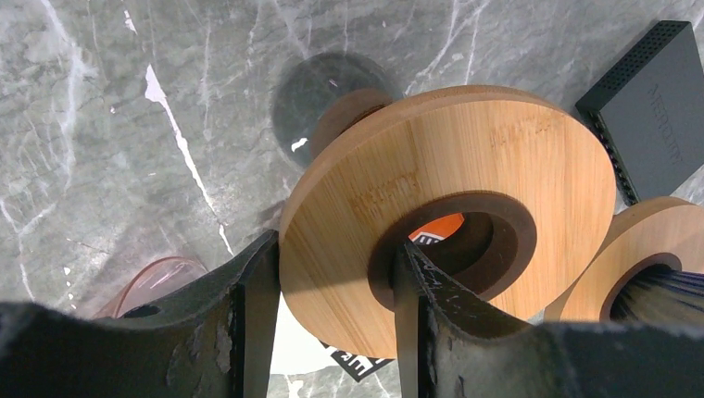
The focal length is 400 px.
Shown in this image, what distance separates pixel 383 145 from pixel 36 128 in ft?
0.730

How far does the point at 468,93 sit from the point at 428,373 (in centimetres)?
7.3

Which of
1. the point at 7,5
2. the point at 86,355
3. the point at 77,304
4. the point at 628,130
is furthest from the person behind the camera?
the point at 628,130

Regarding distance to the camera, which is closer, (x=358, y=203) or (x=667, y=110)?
(x=358, y=203)

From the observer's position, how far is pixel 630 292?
0.723 ft

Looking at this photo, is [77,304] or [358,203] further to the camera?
[77,304]

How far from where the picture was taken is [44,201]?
0.797ft

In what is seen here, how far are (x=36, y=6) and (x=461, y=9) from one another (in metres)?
0.250

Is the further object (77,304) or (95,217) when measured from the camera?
(77,304)

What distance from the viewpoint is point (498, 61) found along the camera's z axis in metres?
0.300

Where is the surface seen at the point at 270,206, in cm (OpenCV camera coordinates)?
(-5.9, 0.6, 29.2)

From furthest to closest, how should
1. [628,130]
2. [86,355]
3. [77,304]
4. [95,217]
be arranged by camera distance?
[628,130], [77,304], [95,217], [86,355]

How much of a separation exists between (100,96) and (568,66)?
1.113 feet

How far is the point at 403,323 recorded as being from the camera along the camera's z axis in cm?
12.3

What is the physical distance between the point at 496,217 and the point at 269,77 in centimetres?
17.7

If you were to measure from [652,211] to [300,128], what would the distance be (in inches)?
8.35

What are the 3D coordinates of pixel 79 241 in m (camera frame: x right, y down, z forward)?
(-0.177, 0.027, 0.260)

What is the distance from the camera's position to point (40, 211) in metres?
0.245

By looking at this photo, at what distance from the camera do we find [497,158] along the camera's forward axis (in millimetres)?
116

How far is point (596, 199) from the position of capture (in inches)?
5.24

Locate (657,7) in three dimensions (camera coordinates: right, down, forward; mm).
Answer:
(256, -160, 325)

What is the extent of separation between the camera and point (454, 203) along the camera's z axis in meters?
0.122

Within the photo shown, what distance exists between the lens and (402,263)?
0.121m
